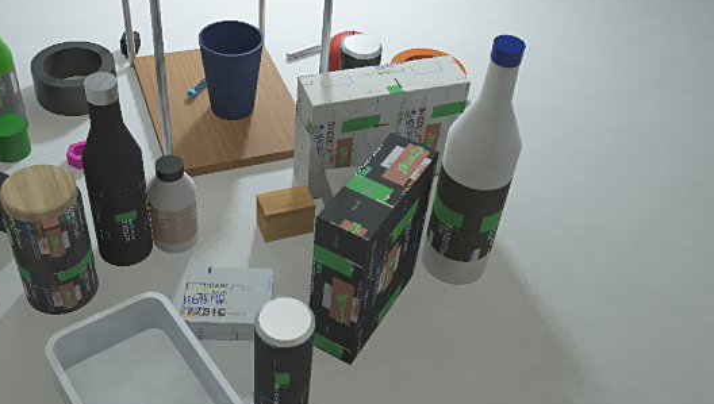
Prompt: How far does the cup at pixel (x=231, y=70) lie from the point of view of this shot (cm)? Answer in a sentence.
Response: I'd estimate 100.9 cm.

Prompt: Roughly how much farther back than the jar at pixel (x=49, y=238) is the spot at pixel (x=272, y=34) (cm)? Tell me briefly.
Response: Roughly 49.9 cm farther from the camera.

Prompt: What's the depth of the box at pixel (x=372, y=111) in this frame (cm)? Tell me briefly.
Response: 93.3 cm, roughly.

Prompt: distance camera the spot at pixel (x=352, y=356)
Answer in cm. Answer in a sentence.
Response: It's about 82.1 cm away.

